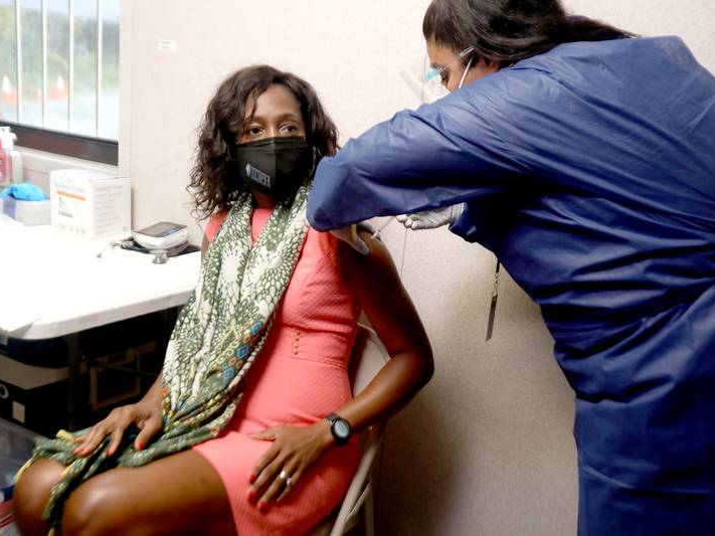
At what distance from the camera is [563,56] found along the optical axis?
759 millimetres

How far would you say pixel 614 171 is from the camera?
0.74 metres

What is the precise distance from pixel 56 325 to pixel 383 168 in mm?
756

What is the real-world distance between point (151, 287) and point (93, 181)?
649 millimetres

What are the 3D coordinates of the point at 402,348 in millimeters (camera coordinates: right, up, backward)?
(90, -159, -1154)

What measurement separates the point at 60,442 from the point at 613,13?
136 cm

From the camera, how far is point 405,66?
1.40 metres

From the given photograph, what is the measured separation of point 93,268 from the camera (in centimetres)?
153

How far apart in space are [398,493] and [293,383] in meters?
0.67

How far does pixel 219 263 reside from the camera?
124 centimetres

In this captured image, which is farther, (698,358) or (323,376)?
(323,376)

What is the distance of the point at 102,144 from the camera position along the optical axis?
224cm

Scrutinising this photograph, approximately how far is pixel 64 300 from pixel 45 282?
16cm

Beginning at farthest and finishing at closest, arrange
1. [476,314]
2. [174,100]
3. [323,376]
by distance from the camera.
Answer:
[174,100]
[476,314]
[323,376]

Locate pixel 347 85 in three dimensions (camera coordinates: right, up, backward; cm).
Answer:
(-3, 47, -150)

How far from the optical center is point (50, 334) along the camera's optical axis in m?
1.14

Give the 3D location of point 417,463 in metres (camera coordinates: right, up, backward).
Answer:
(0.16, -0.53, -1.58)

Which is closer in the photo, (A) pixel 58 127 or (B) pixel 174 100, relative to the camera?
(B) pixel 174 100

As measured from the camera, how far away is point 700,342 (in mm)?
733

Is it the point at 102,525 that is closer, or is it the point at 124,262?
the point at 102,525

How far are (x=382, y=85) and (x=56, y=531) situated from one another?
3.78 ft

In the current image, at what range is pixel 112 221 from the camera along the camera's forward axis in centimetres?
195

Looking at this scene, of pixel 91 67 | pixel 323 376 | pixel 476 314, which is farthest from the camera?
pixel 91 67
